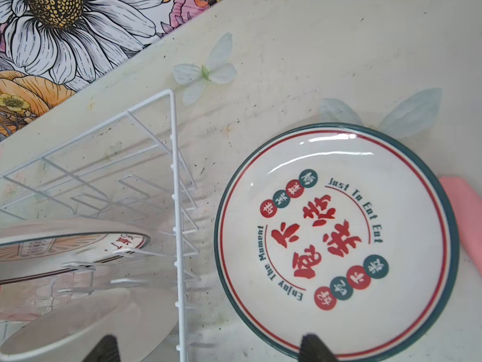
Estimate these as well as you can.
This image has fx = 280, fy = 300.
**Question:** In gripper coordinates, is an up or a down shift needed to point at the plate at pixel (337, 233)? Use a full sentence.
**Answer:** For pointing at the plate at pixel (337, 233), the required vertical shift in the gripper's frame is down.

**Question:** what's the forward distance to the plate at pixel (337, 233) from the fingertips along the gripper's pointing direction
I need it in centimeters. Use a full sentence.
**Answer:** Counting only the direction the gripper points, the plate at pixel (337, 233) is ahead of the jaw tips by 14.8cm.

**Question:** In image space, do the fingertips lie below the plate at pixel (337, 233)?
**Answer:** Yes.

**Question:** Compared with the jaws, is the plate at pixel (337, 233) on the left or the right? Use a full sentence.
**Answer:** With the gripper as reference, the plate at pixel (337, 233) sits to the right.

